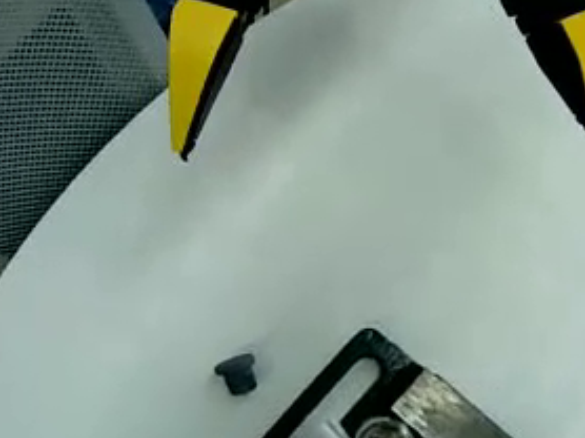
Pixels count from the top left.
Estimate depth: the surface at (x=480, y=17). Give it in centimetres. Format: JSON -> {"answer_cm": 24.9}
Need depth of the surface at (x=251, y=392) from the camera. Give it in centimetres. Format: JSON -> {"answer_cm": 18.4}
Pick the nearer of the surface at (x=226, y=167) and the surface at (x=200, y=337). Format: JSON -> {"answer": "surface at (x=200, y=337)"}
